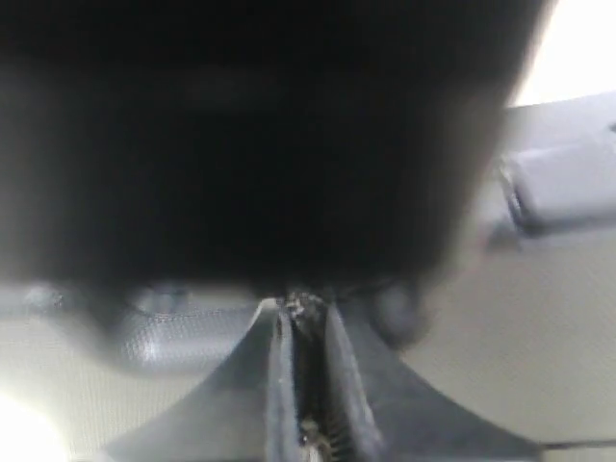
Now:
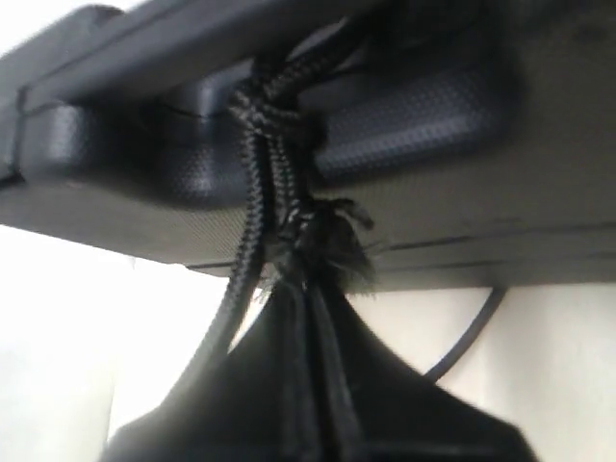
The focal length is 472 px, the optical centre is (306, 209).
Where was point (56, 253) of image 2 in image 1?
out of view
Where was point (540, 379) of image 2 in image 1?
out of view
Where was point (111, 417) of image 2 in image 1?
out of view
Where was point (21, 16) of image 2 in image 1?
out of view
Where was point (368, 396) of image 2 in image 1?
on the gripper
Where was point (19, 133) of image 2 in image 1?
out of view
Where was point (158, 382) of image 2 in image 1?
out of view
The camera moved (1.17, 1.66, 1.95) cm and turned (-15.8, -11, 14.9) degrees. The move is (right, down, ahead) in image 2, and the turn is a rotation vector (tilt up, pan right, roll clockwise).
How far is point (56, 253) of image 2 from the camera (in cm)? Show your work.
Match in image 1: out of view, so can't triangulate
Estimated depth ≈ 39.6 cm
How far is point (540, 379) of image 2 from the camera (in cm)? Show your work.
Match in image 1: out of view, so can't triangulate
Estimated depth ≈ 23.4 cm
